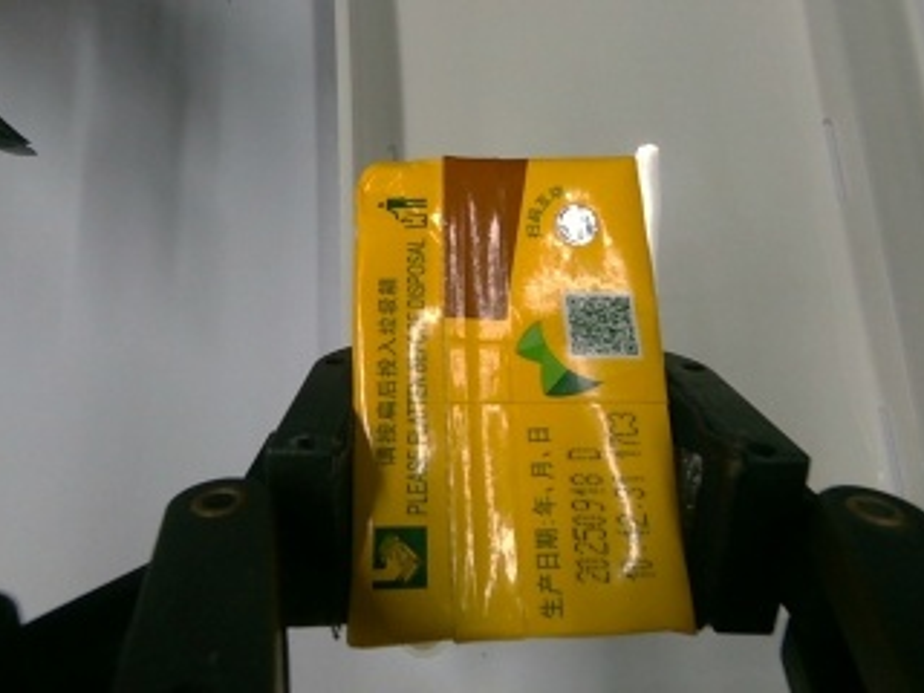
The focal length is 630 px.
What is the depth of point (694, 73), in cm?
25.9
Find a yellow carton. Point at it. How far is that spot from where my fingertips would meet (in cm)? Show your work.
Where the fingertips would meet: pixel (493, 383), depth ≈ 11.2 cm
Yellow carton: pixel (518, 541), depth ≈ 7.4 cm
Ahead = object depth − fingertip depth = 7.4 − 11.2 = -3.8 cm
Right of the fingertips ≈ 0.0 cm
Down from the fingertips ≈ 1.7 cm
Distance = √(ahead² + right² + down²) = √((-3.8)² + 0.0² + 1.7²) = 4.2 cm
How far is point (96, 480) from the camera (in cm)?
23.3
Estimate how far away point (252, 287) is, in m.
0.247
